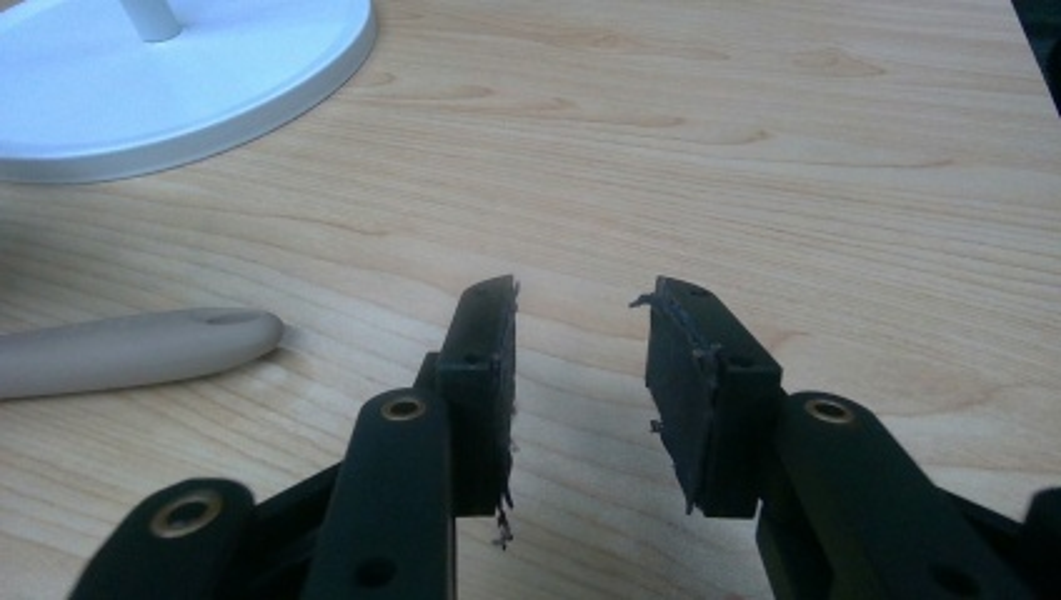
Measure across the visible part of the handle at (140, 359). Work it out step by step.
Physical span ≈ 2.0 cm
Edges: (135, 315), (144, 384)
Span in pixels = sqrt((144 - 135)^2 + (384 - 315)^2) = 70 px
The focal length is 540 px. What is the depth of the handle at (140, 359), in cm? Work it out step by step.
Depth = focal length * physical span / span in pixels = 540 * 2.0 / 70 = 15.4 cm
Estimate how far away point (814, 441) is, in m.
0.066
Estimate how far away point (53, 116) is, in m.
0.228
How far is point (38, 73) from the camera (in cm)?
25.3
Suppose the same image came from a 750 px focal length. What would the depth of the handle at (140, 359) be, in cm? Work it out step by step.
Depth = focal length * physical span / span in pixels = 750 * 2.0 / 70 = 21.4 cm
